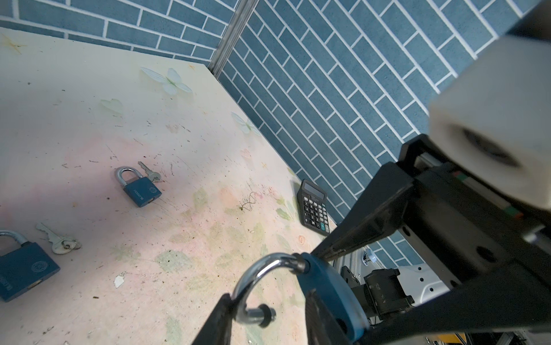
### Should a hand pushing the key seen at column 153, row 176 toward the gripper rest on its right side, camera's view?
A: yes
B: no
B

### When the key seen at column 153, row 176 is dragged toward the photo's centre, which side of it trails, right or left?
A: left
B: right
A

